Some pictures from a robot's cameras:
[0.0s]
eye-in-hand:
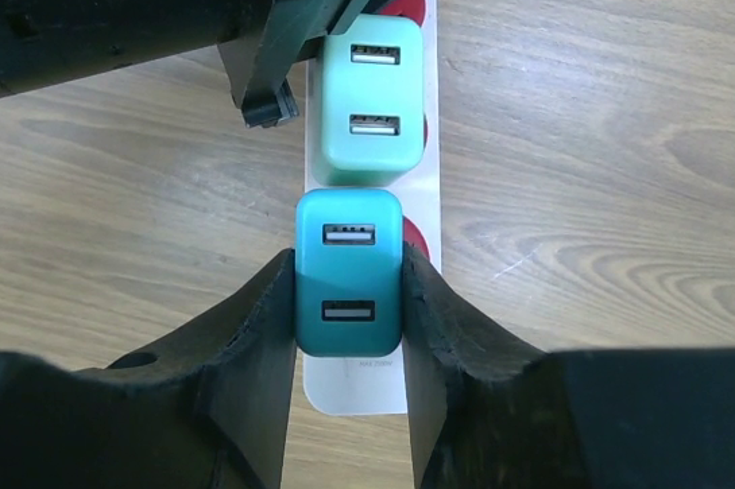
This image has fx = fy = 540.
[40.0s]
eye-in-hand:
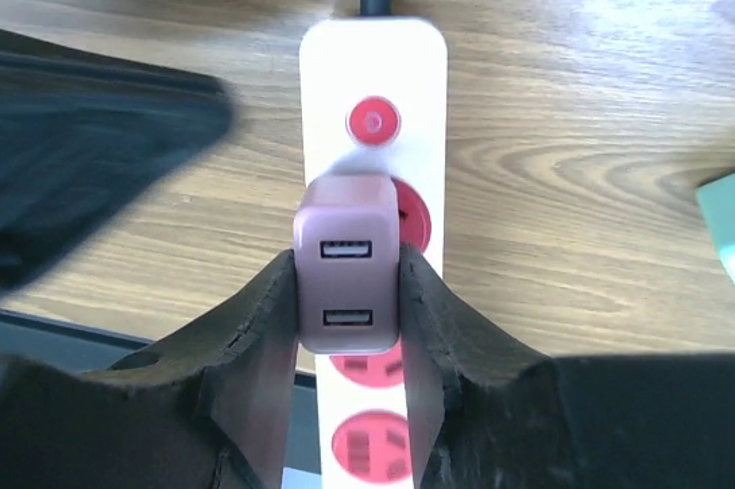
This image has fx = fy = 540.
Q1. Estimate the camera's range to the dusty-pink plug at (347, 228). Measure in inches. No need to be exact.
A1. That's 5 in.

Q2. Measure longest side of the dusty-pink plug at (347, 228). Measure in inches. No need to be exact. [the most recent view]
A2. around 2 in

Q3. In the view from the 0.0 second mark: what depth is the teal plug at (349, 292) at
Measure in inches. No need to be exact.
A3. That's 5 in.

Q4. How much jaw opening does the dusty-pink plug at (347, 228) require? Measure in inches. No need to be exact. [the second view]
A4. I'd say 1 in.

